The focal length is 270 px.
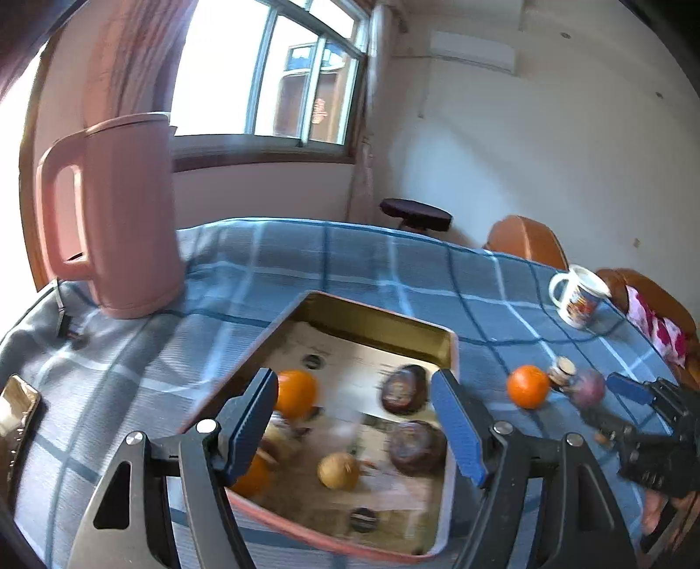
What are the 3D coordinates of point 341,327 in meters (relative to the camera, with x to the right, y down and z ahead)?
(-0.011, 0.027, 0.281)

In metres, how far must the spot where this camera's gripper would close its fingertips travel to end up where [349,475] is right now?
0.068

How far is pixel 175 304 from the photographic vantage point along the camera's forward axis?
0.906ft

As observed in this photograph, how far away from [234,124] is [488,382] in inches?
59.46

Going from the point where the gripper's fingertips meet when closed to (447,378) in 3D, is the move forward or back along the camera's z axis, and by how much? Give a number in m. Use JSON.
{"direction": "back", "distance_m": 0.025}

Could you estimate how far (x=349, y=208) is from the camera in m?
2.455

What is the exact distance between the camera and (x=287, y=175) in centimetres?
150.7

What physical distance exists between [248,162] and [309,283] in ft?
3.842

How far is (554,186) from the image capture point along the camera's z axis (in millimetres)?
1787

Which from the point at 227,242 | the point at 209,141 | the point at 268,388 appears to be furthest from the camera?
the point at 209,141

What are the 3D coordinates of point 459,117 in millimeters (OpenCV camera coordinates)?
(987, -1695, 1913)

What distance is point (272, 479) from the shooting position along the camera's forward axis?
0.141 metres

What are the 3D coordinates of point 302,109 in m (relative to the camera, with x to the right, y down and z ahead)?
(-0.340, -1.306, 1.468)

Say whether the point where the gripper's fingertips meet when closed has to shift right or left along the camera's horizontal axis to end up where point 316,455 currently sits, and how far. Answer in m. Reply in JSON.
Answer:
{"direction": "left", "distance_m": 0.025}

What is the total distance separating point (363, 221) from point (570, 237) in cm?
207.6

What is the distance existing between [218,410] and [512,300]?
18.43 inches

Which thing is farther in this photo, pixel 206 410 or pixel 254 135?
pixel 254 135

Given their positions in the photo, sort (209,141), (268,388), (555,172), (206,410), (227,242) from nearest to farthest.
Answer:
(268,388), (206,410), (227,242), (209,141), (555,172)

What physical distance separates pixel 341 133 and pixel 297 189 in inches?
33.11

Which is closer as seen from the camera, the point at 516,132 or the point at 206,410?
the point at 206,410

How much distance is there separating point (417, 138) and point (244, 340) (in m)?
2.601

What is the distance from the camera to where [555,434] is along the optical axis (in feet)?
0.617

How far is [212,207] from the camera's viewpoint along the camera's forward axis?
3.570 ft

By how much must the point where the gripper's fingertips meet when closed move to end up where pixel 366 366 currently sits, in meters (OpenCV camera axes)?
(0.013, 0.026, 0.119)

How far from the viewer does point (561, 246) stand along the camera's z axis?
1974 mm

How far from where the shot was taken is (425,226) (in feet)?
6.692

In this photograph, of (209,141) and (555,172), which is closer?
(209,141)
